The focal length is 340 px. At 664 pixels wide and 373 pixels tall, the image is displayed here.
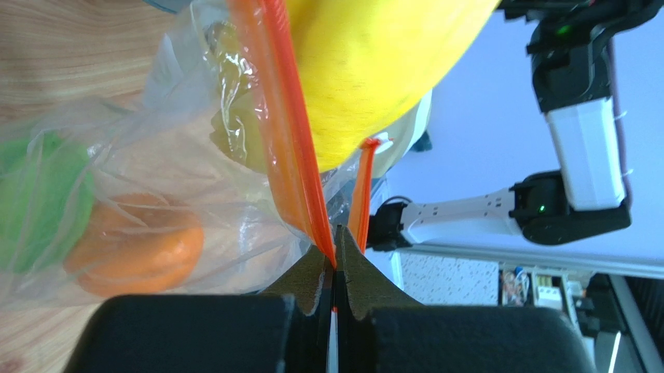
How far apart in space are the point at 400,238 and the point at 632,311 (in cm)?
467.1

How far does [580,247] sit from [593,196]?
0.571 m

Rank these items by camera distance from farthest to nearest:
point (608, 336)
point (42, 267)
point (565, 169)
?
point (608, 336)
point (565, 169)
point (42, 267)

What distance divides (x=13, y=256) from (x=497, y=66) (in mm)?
853

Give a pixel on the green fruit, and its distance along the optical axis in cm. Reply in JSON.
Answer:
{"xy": [35, 205], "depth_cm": 25.3}

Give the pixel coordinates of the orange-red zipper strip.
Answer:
(296, 131)

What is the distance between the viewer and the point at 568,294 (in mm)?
4177

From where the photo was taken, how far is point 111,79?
11.46 inches

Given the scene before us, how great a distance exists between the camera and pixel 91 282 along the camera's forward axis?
0.920 feet

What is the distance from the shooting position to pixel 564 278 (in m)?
4.279

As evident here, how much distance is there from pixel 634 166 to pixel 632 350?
4.398m

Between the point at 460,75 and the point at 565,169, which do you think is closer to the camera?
the point at 565,169

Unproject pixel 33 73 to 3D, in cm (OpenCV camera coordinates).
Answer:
(-22.1, -8.5, 24.3)

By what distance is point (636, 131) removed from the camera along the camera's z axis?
0.694 meters

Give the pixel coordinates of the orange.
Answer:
[137,249]

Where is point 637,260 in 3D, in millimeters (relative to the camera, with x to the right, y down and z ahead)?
(740, 175, 820)

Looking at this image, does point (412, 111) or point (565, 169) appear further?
point (412, 111)

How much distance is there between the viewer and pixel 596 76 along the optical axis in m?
0.294

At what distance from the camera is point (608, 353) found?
153.20 inches

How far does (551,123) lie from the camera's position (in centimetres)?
34.6
